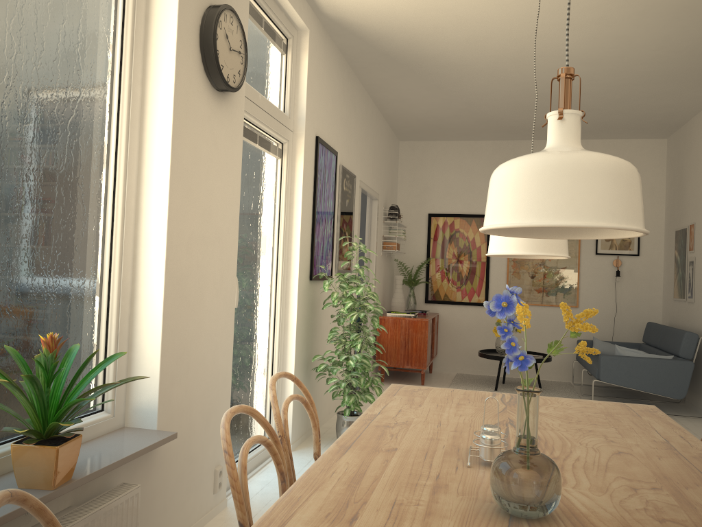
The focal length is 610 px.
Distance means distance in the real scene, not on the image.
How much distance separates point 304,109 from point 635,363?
3773 mm

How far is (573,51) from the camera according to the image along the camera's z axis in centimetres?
456

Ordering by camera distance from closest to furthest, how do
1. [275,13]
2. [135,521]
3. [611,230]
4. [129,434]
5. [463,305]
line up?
[611,230] < [135,521] < [129,434] < [275,13] < [463,305]

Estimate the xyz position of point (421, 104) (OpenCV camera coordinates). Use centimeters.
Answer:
(71, -156, 613)

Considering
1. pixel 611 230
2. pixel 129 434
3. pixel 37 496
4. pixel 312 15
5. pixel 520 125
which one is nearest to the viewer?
pixel 611 230

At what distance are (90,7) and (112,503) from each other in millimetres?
1667

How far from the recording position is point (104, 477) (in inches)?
79.2

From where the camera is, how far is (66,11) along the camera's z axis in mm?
2009

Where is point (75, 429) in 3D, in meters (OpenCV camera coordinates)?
(-0.80, 0.49, 1.75)

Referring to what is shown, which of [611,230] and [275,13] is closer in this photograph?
[611,230]

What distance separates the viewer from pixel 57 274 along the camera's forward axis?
201cm

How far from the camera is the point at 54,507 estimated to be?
178cm

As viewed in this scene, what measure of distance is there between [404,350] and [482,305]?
61.3 inches

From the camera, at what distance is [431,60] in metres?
4.87

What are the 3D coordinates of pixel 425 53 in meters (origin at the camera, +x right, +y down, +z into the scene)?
(0.58, -1.60, 4.73)

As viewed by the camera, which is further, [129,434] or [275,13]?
[275,13]

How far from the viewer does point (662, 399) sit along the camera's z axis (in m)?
6.31

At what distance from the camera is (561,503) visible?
1.09m

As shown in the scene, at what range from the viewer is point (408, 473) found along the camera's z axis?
1.22 m

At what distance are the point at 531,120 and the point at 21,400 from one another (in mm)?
5980

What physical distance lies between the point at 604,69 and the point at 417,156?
310cm

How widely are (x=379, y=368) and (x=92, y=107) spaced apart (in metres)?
4.83

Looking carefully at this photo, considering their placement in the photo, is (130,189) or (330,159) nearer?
(130,189)
